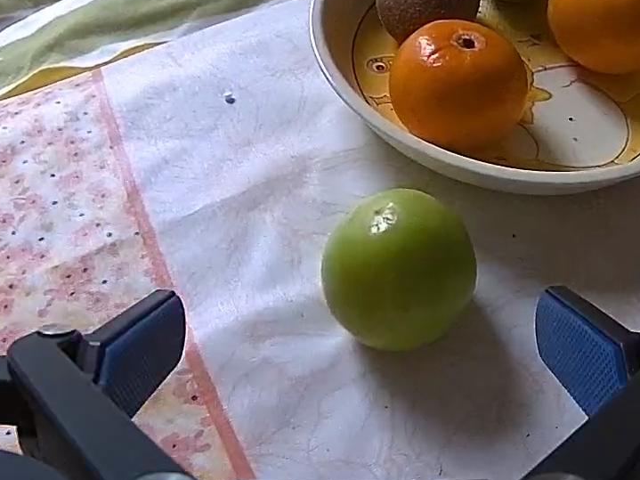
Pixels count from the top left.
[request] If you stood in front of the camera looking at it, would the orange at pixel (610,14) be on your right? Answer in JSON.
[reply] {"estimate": "no"}
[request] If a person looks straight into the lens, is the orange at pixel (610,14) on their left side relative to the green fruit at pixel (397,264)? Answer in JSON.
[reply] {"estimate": "yes"}
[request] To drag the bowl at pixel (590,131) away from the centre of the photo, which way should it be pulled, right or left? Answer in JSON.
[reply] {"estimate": "right"}
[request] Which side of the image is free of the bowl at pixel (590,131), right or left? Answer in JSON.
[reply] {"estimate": "left"}
